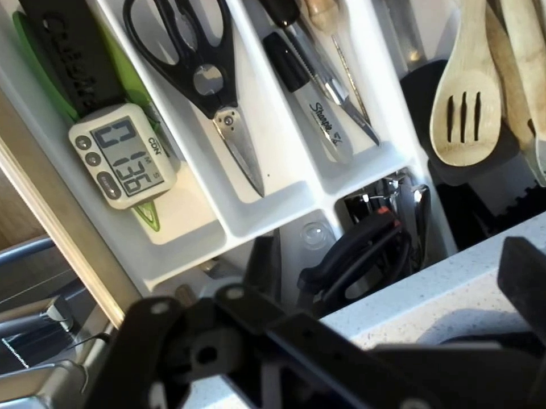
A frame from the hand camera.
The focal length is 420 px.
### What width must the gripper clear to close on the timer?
approximately 6.4 centimeters

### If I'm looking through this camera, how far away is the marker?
approximately 38.3 centimeters

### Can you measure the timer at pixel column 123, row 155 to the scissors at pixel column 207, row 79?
approximately 9.7 centimeters

